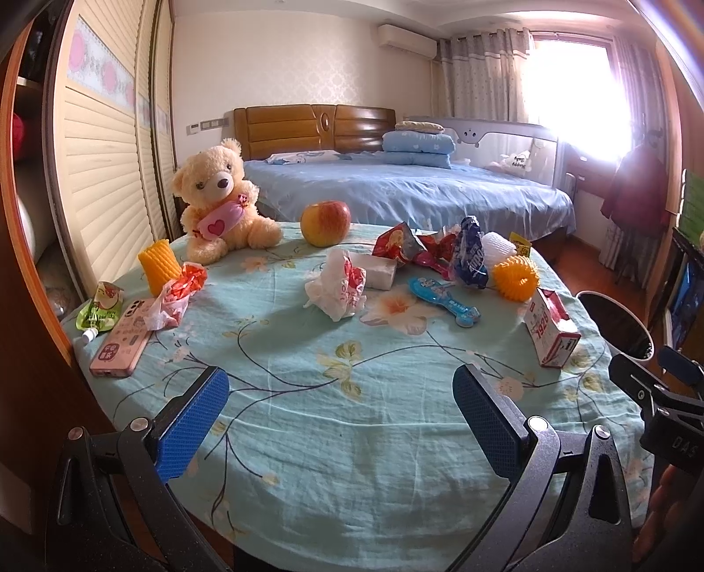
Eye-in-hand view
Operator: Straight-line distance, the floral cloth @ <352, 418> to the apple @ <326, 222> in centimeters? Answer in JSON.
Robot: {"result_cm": 34.1}
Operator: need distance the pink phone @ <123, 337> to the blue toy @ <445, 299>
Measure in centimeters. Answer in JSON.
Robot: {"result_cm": 40.6}
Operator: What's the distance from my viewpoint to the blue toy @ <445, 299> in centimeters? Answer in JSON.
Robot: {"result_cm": 31.3}
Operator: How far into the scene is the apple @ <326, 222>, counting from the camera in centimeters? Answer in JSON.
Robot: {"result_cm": 45.8}
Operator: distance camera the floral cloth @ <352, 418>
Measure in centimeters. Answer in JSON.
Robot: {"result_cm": 19.4}
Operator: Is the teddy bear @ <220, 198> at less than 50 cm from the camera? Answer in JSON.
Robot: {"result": true}
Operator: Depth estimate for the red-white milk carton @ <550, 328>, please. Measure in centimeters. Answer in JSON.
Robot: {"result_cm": 21.2}
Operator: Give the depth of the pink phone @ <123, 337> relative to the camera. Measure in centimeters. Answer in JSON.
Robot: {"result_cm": 26.0}
